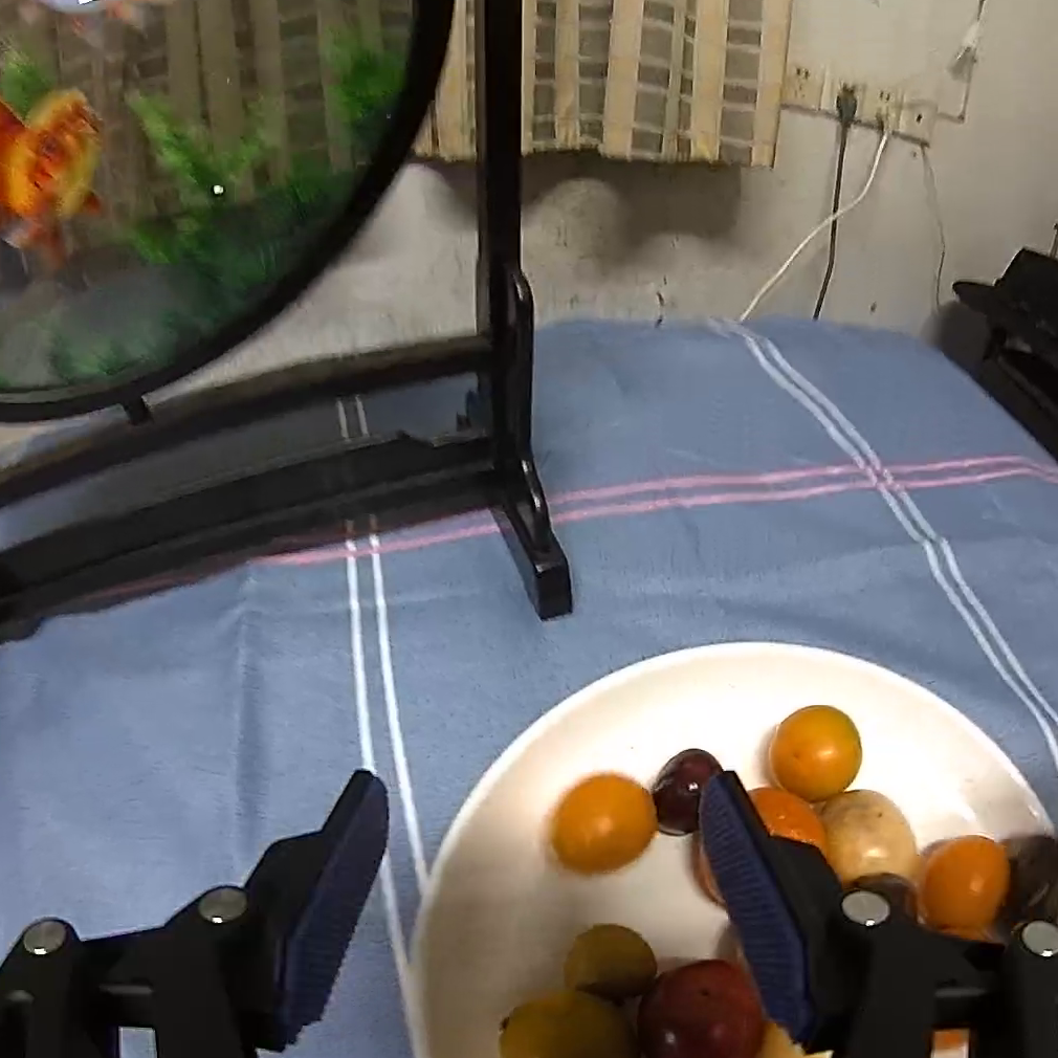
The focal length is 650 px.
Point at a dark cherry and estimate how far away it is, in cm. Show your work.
Location: (678, 785)
Edge pixels: (664, 832), (699, 749)
Size in the image = sqrt((699 - 664)^2 + (832 - 749)^2) = 90 px
Physical size: about 3.3 cm
Distance from the camera = focal length * physical size / size in the image = 650 * 3.3 / 90 = 23.8 cm
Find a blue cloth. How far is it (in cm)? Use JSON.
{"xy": [783, 482], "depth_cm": 35.2}
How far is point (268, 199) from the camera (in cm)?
19.2
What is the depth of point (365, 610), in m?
0.308
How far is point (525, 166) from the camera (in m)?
0.731
